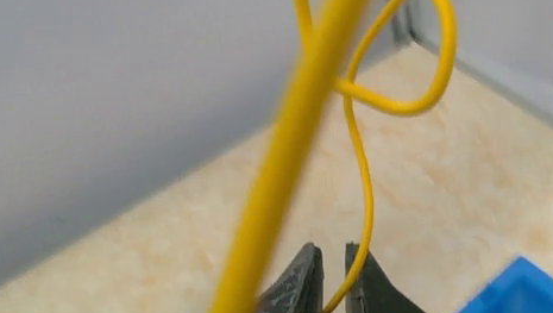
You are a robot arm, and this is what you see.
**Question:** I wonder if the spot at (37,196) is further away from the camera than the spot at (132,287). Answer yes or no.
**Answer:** Yes

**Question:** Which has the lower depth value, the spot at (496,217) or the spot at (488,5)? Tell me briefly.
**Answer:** The spot at (496,217).

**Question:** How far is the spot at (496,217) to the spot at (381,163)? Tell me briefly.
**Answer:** approx 0.133 meters

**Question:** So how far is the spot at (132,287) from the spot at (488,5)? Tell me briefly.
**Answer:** I get 0.490 meters.

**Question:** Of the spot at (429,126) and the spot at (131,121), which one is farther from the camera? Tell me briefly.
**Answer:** It's the spot at (131,121).

